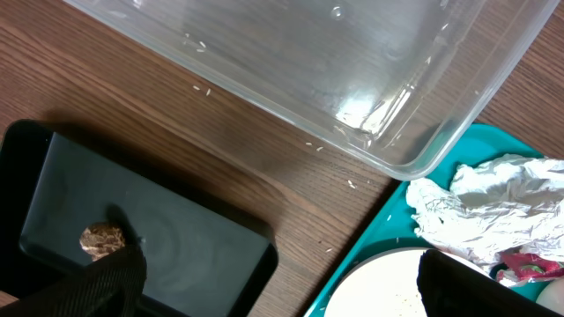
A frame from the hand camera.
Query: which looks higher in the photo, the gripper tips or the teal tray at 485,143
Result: the teal tray at 485,143
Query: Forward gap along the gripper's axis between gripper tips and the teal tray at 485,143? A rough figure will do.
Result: 0.17 m
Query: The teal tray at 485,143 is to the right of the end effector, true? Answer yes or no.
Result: yes
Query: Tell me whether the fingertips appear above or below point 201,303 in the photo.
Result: above
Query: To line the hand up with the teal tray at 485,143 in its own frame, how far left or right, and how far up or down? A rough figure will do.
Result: 0.19 m right / 0.03 m down
